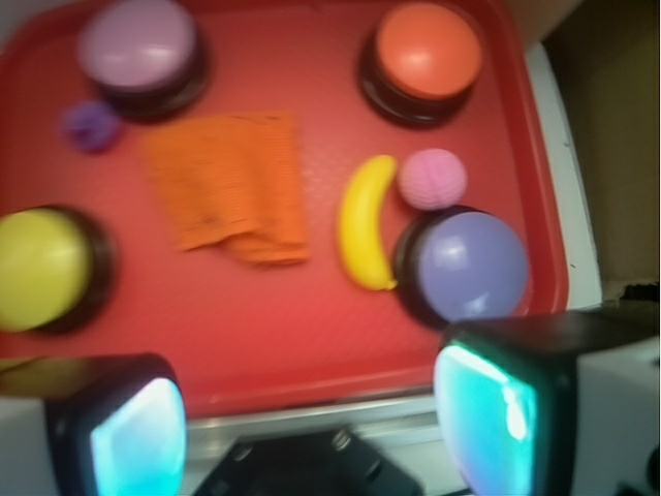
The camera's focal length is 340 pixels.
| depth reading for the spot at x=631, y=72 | 0.21 m |
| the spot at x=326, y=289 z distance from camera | 0.23 m |
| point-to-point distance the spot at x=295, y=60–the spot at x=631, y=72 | 0.24 m |
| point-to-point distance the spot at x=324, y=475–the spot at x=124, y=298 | 0.17 m |
